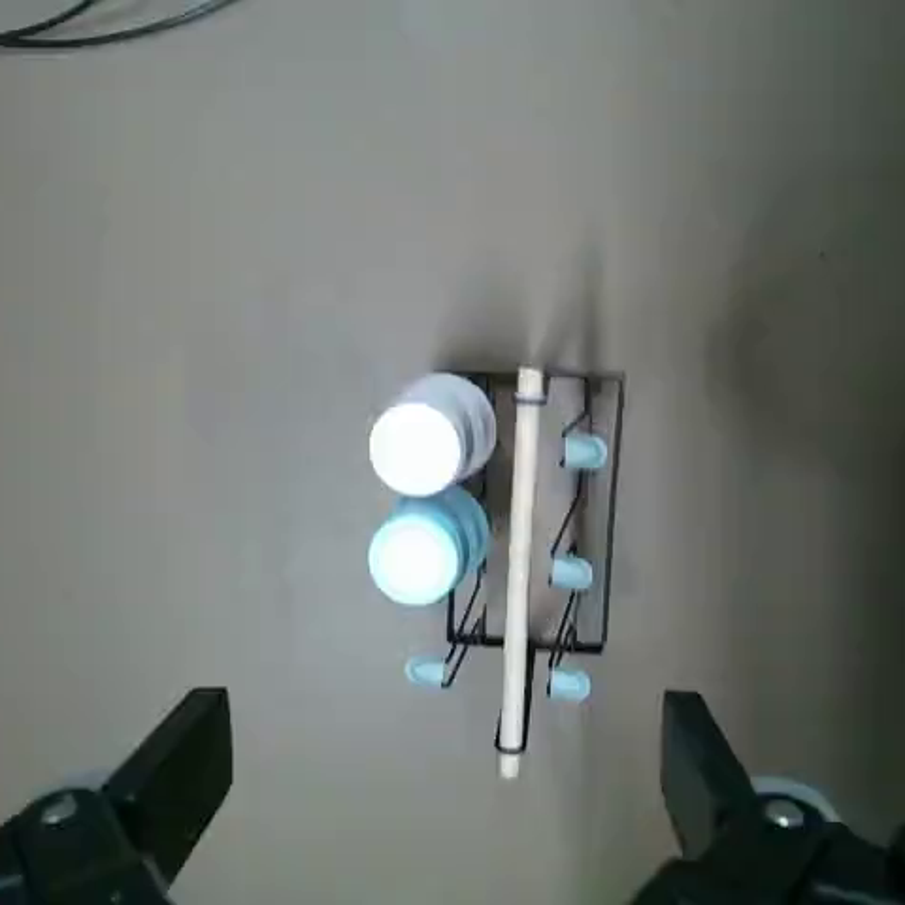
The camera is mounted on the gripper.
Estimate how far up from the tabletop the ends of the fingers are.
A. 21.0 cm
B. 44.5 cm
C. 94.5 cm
B
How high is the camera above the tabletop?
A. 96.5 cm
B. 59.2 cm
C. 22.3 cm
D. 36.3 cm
B
